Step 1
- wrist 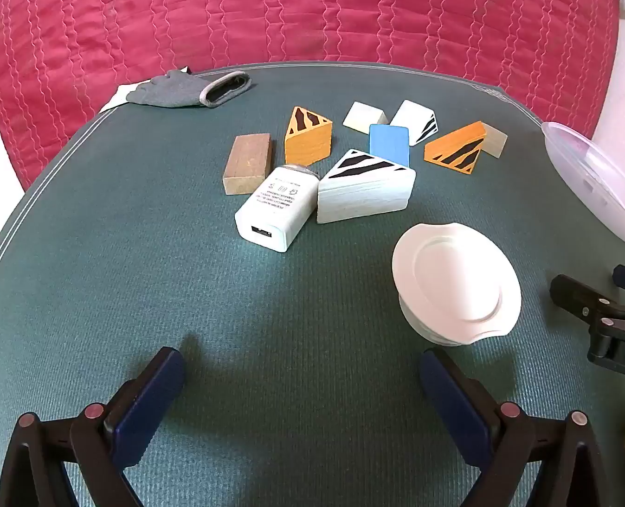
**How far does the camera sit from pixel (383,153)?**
Roughly 19.1 cm

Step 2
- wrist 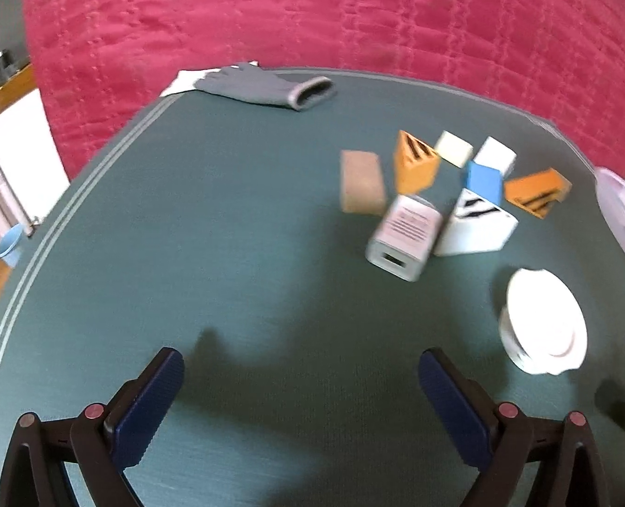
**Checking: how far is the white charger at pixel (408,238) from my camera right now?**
Roughly 14.6 cm

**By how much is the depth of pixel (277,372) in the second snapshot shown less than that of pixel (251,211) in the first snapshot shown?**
2.0 cm

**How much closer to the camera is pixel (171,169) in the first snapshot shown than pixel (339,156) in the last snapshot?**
3.2 cm

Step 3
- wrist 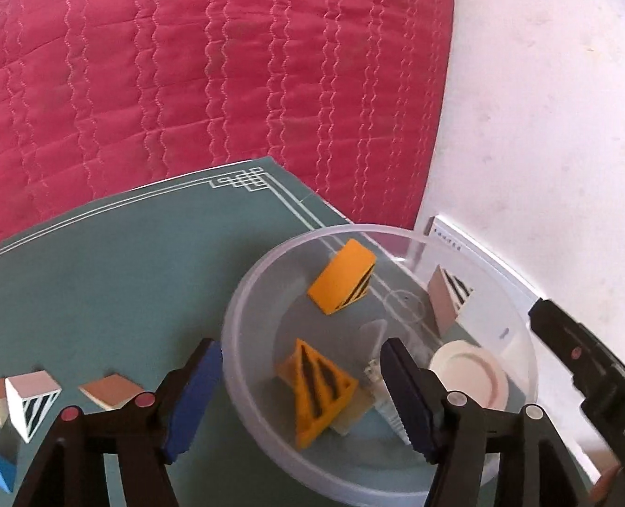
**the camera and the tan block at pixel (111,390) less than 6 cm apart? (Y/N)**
N

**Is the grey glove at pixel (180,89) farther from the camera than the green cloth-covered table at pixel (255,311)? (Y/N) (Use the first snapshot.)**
Y

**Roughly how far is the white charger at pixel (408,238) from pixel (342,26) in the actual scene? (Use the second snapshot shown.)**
Roughly 44.4 cm

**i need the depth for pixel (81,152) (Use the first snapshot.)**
Roughly 24.4 cm

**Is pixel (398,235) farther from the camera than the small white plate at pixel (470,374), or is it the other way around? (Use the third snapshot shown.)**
Pixel (398,235)

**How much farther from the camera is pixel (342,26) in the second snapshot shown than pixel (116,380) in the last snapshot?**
23.0 cm

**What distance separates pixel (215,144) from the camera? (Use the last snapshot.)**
Roughly 40.4 cm

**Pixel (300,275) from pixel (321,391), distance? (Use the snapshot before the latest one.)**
Roughly 6.3 cm

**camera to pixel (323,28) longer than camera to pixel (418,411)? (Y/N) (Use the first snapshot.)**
Y

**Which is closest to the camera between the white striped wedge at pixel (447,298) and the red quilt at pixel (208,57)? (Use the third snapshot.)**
The white striped wedge

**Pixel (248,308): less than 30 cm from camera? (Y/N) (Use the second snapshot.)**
Y

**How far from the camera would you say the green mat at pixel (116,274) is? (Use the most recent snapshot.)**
Roughly 22.6 cm

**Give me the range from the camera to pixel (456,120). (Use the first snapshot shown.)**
Roughly 27.9 cm

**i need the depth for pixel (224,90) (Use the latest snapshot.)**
Roughly 36.3 cm

